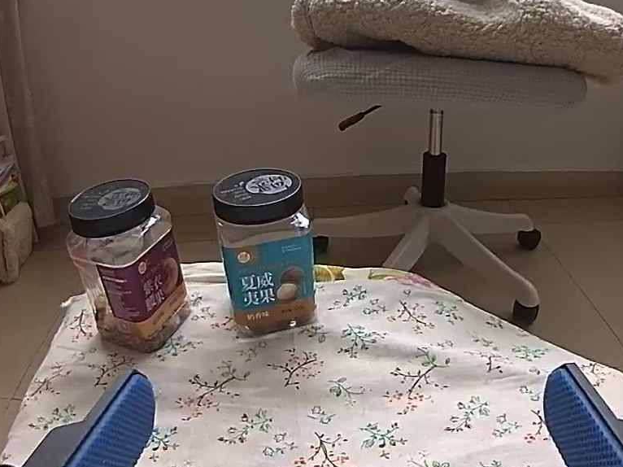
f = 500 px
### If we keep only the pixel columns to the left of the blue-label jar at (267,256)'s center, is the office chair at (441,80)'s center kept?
no

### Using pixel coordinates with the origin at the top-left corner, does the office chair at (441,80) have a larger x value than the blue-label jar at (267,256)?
yes

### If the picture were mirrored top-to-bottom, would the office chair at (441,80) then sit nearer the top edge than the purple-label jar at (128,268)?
no

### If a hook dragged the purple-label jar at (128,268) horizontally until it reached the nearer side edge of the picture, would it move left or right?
left

